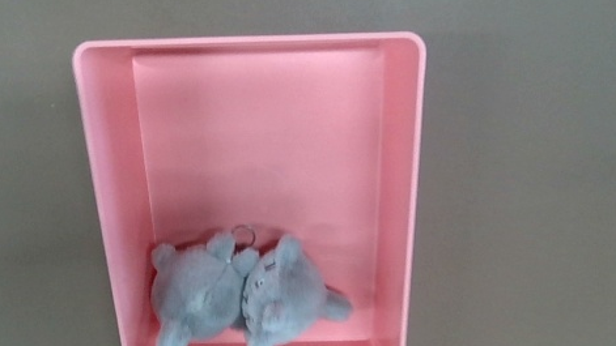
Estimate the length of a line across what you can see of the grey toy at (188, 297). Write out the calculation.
True size ≈ 8.1 cm
Opposite edges: (152, 302), (241, 291)
Size in pixels = √((241 − 152)² + (302 − 291)²) = 90 px
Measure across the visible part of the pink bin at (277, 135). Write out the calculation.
True size ≈ 24.4 cm
Opposite edges: (102, 230), (414, 221)
Size in pixels = √((414 − 102)² + (230 − 221)²) = 312 px
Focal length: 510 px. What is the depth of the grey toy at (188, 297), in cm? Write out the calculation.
Distance from the camera = focal length × true size ÷ size in pixels = 510 × 8.1 ÷ 90 = 45.9 cm
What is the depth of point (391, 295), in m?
0.451
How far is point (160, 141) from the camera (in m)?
0.464
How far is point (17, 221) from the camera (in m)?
0.492
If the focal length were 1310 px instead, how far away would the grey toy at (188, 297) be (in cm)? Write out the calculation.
Distance from the camera = focal length × true size ÷ size in pixels = 1310 × 8.1 ÷ 90 = 117.9 cm
